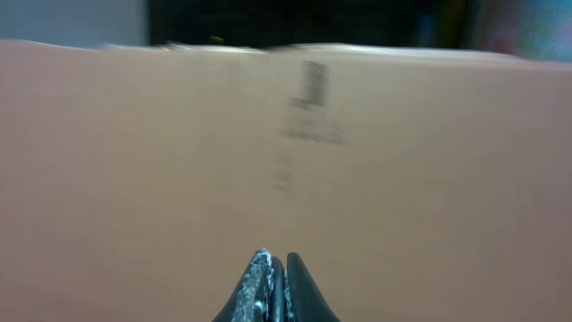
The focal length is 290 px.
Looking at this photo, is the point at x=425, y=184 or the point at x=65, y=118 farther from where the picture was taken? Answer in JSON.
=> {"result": "point at x=65, y=118"}
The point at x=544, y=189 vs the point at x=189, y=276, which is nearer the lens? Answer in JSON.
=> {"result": "point at x=544, y=189"}
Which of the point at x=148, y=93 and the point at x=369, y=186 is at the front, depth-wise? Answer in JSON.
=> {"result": "point at x=369, y=186"}
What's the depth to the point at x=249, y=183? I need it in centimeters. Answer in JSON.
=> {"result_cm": 54.4}
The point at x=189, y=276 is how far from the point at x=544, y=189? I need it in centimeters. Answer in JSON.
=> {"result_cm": 65.7}
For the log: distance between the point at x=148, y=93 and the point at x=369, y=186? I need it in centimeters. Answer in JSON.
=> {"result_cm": 44.6}
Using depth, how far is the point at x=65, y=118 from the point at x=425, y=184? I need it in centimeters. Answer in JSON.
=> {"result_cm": 73.3}
